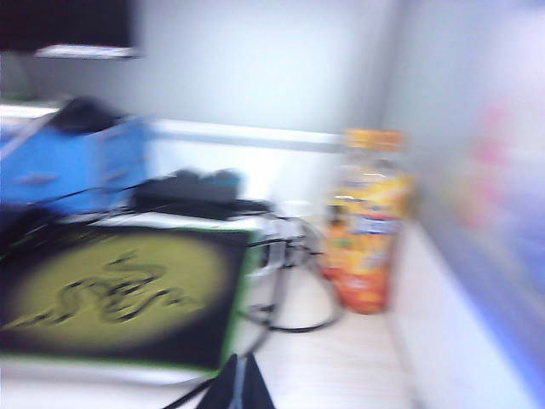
### which is nearer, the surface at column 507, row 215 or the green-edged mouse mat seen at column 120, row 290
the surface at column 507, row 215

### What's the depth to the surface at column 324, row 256? A rough figure will do.
about 23 in

### Measure how far the green-edged mouse mat seen at column 120, row 290 and the surface at column 507, row 215 are from each other. A rough figure will do.
about 14 in

### From this vantage point, how far off is the surface at column 53, row 379? A rough figure will do.
about 14 in

### Verify: the surface at column 414, row 197 has smaller depth from the camera than the surface at column 260, row 393.
no

### Distance, the surface at column 440, row 45 to the surface at column 260, row 393? A rough figure will do.
about 18 in

